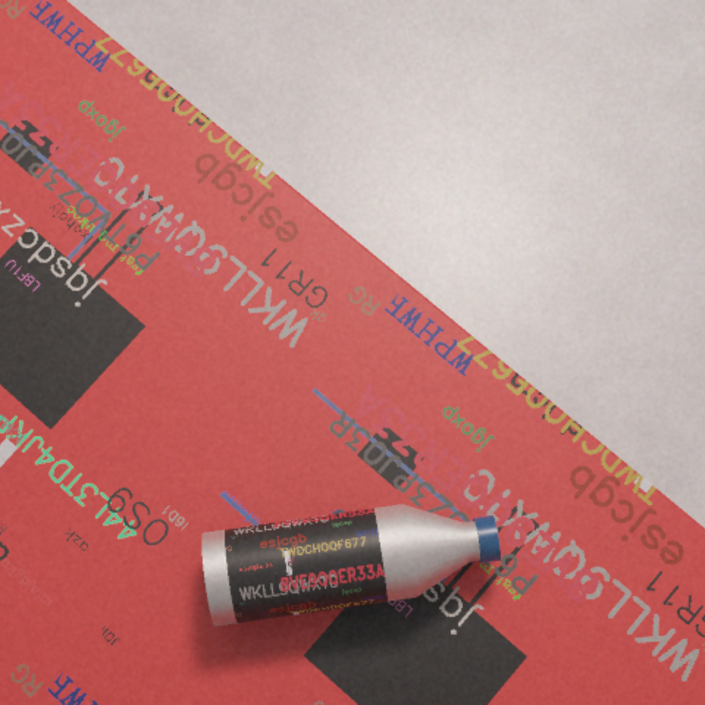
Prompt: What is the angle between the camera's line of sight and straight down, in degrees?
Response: roughly 12 deg

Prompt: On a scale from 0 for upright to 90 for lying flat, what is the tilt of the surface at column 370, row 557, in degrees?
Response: roughly 84 deg

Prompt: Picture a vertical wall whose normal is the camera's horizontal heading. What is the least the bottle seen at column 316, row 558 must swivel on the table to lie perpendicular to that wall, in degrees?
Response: roughly 83 deg

